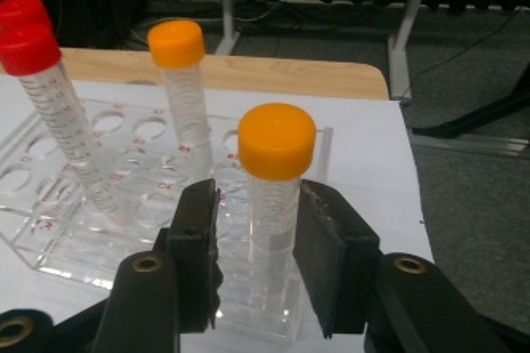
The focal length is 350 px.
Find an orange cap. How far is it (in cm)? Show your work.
Location: (276, 131)
Edge pixels: (238, 142), (313, 142)
Span in pixels = 313 - 238 = 75 px
Actual span ~ 1.9 cm
Distance from the camera = focal length * actual span / span in pixels = 350 * 1.9 / 75 = 8.9 cm
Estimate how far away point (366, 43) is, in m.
1.575
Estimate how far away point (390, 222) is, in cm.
21.0
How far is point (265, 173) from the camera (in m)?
0.090
